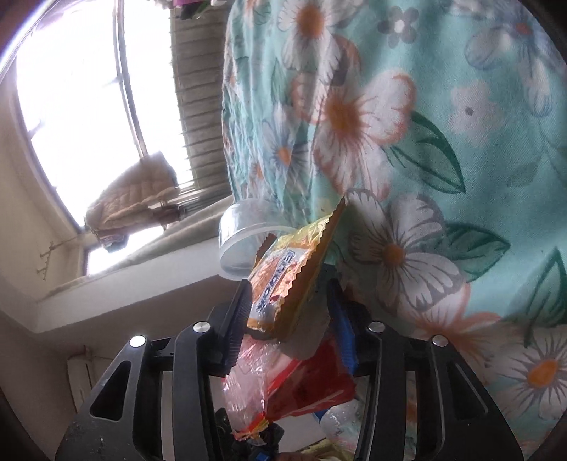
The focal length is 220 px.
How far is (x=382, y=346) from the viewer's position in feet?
0.213

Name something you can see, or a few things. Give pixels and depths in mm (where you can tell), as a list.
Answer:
- clear plastic cup (241, 245)
- orange wrapper (284, 284)
- bedspread (443, 106): 39 mm

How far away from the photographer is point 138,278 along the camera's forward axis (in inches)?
47.61

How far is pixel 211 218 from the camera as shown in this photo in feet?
5.009

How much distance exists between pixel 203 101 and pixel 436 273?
2383 mm

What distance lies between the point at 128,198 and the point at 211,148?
45.71 inches

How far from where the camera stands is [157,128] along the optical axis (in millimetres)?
1729

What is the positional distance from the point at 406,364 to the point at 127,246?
6.851 ft

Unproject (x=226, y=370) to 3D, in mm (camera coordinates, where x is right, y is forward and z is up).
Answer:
(-23, 68, -51)

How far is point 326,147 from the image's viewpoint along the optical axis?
90mm

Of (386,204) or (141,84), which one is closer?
(386,204)

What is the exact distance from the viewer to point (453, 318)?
0.056 metres

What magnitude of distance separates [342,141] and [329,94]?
0.79 inches

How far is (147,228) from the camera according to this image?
1551 mm

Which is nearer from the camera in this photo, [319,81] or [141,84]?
[319,81]

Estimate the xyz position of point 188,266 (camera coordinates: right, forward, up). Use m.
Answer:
(-0.665, 1.343, -0.214)

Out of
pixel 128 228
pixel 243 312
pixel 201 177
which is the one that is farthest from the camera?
pixel 201 177

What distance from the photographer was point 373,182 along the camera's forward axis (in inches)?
2.93
